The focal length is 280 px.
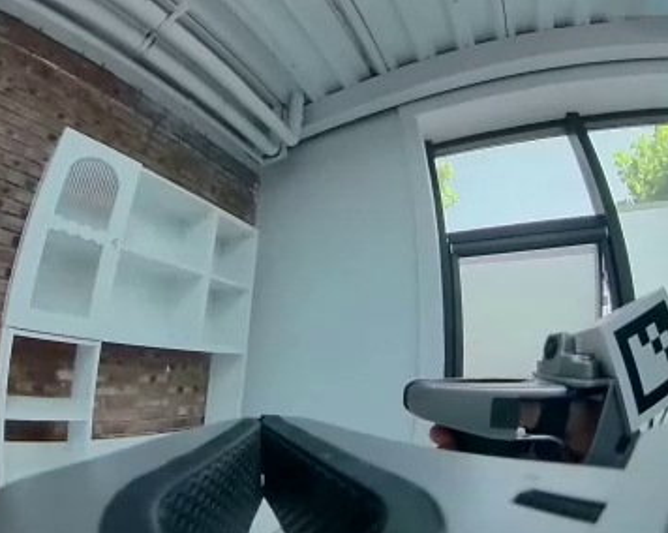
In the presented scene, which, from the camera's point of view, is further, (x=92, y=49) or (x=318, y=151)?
(x=318, y=151)

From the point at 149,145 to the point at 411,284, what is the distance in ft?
4.846

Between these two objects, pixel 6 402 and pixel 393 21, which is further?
pixel 393 21

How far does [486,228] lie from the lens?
1538mm

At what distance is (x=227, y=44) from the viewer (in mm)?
1304

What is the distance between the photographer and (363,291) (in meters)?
1.429

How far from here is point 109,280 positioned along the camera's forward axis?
70.1 cm

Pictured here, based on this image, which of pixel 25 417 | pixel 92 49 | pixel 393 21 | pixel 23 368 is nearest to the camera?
pixel 25 417

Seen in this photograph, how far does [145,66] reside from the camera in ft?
3.323

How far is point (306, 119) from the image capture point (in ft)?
5.748

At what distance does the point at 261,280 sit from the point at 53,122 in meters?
1.378

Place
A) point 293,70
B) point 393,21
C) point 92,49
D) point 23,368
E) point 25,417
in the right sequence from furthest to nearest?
1. point 293,70
2. point 393,21
3. point 92,49
4. point 23,368
5. point 25,417

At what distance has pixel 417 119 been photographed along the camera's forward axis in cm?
157.6

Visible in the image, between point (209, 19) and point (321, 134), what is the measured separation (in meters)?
0.995

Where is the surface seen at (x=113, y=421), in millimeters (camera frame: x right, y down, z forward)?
(-897, 681, 871)

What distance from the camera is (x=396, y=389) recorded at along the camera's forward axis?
1.237 metres

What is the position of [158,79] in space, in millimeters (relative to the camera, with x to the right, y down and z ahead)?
(-817, -960, 1081)

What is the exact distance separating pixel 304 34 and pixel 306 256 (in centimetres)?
126.9

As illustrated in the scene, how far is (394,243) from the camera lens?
1443 millimetres

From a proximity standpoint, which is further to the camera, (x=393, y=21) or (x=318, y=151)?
(x=318, y=151)

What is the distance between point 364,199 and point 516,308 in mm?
980

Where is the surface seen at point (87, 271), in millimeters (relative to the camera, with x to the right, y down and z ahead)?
(-749, 13, 659)

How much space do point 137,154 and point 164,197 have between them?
1.184 ft
